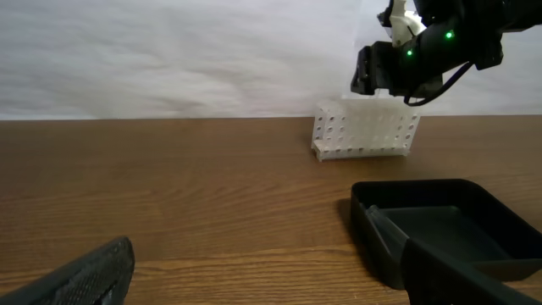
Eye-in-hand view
what's the forward distance to the tray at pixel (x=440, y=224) from the fingertips along the gripper's axis
I need it in inches.
Answer: 8.4 inches
Is the perforated white block left or right of the gripper, and by how much in inches?
Answer: right by 6.4 inches
How big is the sideways gap from the hand to the tray, and which way in inches?
Answer: right by 8.8 inches
